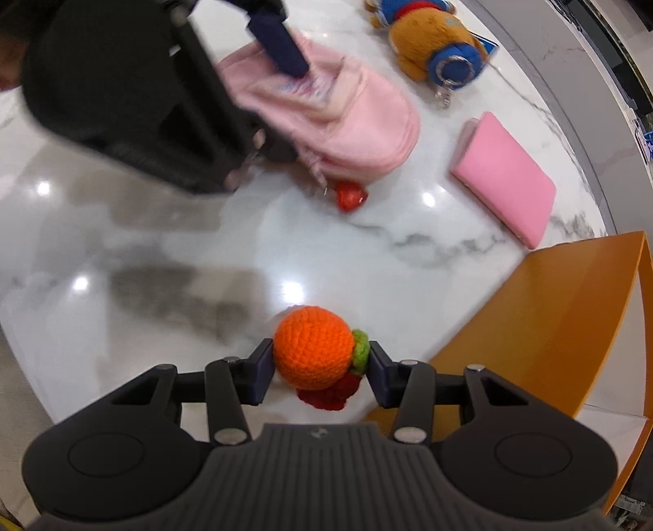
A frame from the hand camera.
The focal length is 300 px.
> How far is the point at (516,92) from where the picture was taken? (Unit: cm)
I'd estimate 24.7 centimeters.
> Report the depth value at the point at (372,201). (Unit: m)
0.190 meters from the camera.
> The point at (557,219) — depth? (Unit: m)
About 0.244 meters from the camera.
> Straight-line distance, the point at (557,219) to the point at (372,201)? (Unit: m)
About 0.218 meters apart.
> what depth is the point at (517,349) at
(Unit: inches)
It's 5.4 inches away.
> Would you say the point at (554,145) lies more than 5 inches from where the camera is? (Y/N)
Y
